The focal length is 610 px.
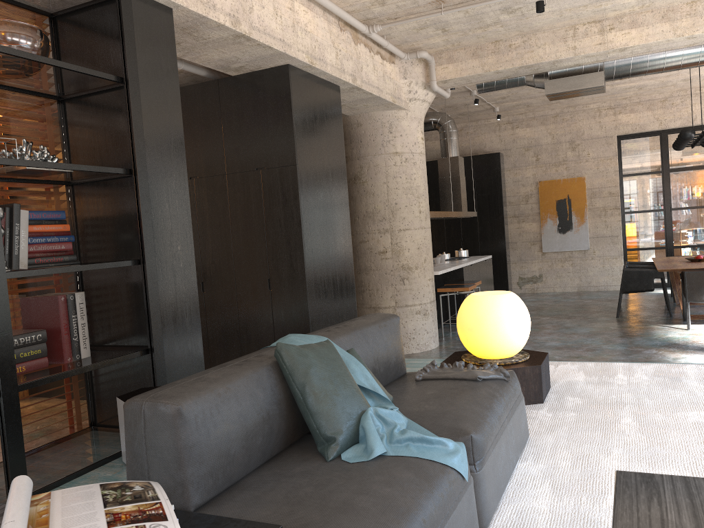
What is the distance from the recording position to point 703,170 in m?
11.8

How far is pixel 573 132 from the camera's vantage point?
41.0 ft

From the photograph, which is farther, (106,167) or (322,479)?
(106,167)

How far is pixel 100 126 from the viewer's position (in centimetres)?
361

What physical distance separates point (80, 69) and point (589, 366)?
3809 mm

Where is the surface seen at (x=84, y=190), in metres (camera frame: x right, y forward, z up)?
(-1.63, 3.71, 0.45)

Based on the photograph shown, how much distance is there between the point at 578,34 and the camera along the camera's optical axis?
6.71 m

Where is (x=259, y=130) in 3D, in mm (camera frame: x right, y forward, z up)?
(-804, 5300, 1156)

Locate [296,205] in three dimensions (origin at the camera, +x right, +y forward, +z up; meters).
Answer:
(-0.47, 5.21, 0.50)

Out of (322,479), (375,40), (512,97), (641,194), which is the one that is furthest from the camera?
(641,194)

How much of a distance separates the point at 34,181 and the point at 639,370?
4048mm

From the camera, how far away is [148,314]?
3482 millimetres

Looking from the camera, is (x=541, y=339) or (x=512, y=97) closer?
(x=541, y=339)

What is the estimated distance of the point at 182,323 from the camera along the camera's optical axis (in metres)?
3.70

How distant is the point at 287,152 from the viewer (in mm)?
5204

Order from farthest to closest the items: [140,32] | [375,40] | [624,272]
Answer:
[624,272]
[375,40]
[140,32]

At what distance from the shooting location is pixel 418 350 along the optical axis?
767cm

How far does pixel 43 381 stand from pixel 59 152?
1508mm

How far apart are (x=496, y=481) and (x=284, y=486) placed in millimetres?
950

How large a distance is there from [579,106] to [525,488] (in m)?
11.4

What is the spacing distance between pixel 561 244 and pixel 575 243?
27 cm

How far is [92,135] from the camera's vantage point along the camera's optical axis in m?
3.64

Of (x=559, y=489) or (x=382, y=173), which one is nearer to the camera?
(x=559, y=489)
